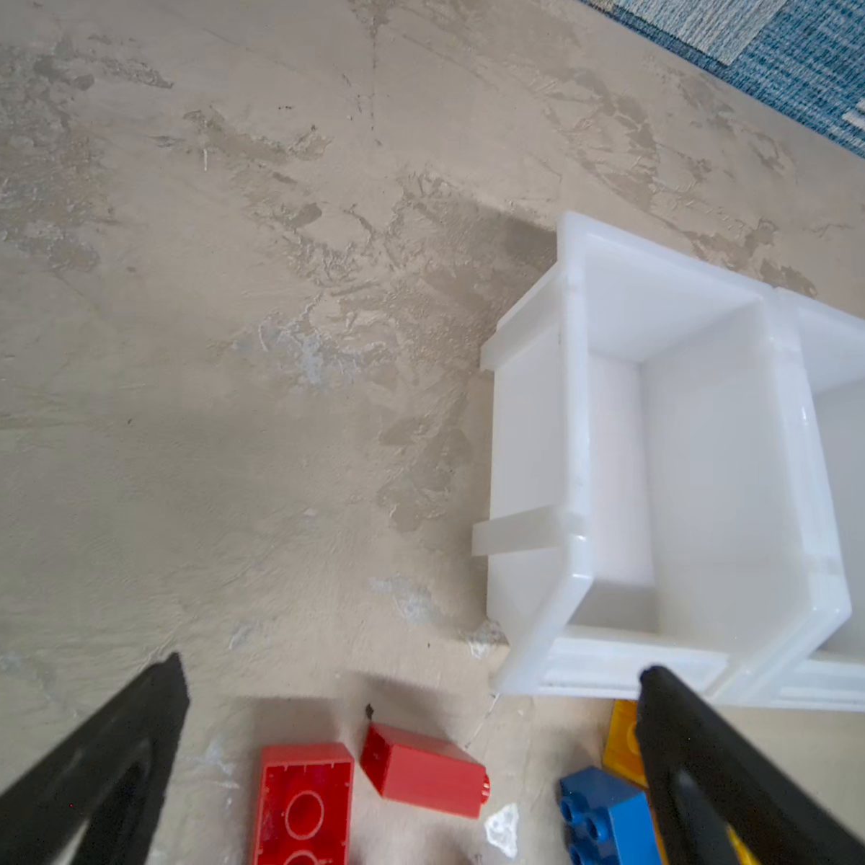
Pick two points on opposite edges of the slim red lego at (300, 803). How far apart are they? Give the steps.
Real size ≈ 3.2 cm
Edges: (258, 801), (350, 807)
Apparent size = √((350 − 258)² + (807 − 801)²) = 92 px
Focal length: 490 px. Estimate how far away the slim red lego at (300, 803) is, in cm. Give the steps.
Distance from the camera = focal length × real size ÷ apparent size = 490 × 3.2 ÷ 92 = 17.0 cm
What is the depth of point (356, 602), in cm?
20.9
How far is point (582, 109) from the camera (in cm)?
36.2
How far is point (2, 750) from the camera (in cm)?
16.0
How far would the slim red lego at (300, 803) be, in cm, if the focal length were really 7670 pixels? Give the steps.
Distance from the camera = focal length × real size ÷ apparent size = 7670 × 3.2 ÷ 92 = 266.8 cm
